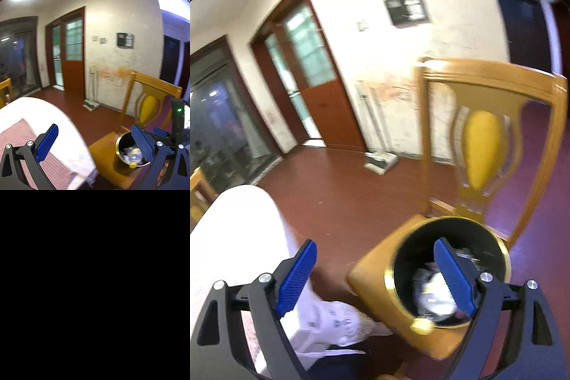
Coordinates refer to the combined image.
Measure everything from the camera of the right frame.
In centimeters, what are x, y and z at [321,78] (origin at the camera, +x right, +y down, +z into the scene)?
(-67.1, -131.0, 171.1)

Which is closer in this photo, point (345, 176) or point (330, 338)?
point (330, 338)

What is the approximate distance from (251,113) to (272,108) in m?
0.384

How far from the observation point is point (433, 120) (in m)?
1.286

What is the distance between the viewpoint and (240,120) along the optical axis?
81.98 inches

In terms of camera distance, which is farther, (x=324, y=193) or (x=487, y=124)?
(x=324, y=193)

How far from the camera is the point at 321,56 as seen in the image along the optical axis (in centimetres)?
146.2

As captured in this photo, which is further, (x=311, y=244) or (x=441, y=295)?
(x=441, y=295)

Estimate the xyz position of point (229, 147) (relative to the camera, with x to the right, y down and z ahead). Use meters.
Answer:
(-2.397, -0.701, 2.049)

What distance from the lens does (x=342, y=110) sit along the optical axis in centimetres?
171.0

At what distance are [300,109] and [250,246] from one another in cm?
307.0

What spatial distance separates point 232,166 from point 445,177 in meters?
3.059

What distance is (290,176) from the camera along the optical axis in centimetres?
217.8

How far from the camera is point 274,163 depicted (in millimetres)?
2638

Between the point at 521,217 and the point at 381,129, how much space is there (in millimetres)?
1469

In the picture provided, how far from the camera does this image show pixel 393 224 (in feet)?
4.066

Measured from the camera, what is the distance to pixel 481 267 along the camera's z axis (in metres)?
0.349
